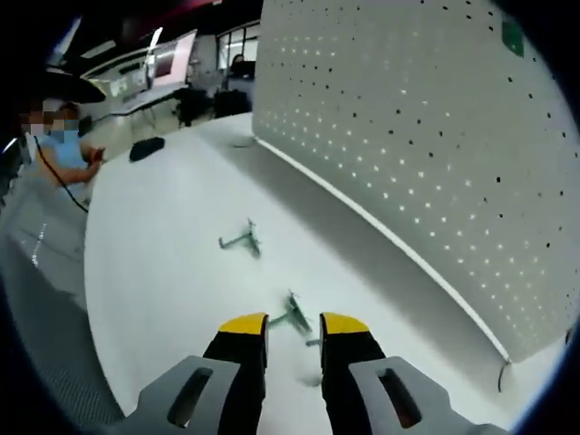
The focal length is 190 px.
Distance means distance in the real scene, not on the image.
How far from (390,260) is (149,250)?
0.961ft

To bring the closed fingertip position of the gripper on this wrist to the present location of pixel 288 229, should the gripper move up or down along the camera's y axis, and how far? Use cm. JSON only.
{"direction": "up", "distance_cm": 4.9}

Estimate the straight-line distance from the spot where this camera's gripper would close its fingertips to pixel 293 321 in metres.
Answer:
0.044

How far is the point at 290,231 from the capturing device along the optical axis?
0.749ft

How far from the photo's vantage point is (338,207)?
268 mm

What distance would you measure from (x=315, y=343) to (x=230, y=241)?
0.136 m

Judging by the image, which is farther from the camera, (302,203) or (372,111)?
(302,203)

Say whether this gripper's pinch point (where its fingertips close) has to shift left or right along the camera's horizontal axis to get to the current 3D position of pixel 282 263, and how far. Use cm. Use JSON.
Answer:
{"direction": "left", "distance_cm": 2.3}

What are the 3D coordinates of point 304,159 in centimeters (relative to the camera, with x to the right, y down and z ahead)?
(1.7, -10.9, 30.7)

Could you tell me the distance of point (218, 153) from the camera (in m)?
0.344

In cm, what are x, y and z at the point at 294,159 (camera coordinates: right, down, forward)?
(0.3, -11.5, 32.4)

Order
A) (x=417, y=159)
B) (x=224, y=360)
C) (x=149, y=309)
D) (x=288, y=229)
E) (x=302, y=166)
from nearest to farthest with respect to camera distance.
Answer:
(x=224, y=360), (x=149, y=309), (x=417, y=159), (x=288, y=229), (x=302, y=166)

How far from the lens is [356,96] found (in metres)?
0.184

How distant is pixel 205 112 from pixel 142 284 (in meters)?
3.447

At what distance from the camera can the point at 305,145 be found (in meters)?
0.288

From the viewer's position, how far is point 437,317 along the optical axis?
0.161 m

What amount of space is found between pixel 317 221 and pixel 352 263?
0.232 ft

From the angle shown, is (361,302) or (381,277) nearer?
(361,302)

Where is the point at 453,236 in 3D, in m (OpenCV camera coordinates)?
(0.182, 0.014, 0.162)

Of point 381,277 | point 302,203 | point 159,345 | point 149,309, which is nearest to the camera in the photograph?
point 159,345

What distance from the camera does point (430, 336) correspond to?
0.145 m

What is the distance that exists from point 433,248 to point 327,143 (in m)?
0.202

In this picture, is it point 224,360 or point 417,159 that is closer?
point 224,360

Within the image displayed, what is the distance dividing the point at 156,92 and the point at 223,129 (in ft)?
1.429

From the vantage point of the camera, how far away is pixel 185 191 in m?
0.258

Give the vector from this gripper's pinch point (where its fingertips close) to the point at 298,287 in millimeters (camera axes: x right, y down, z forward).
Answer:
(-6, 6, 53)

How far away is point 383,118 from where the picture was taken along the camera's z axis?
0.570 ft
